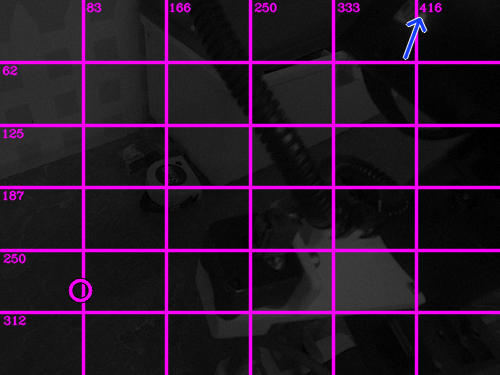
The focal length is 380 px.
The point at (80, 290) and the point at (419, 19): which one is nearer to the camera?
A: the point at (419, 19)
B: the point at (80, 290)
A

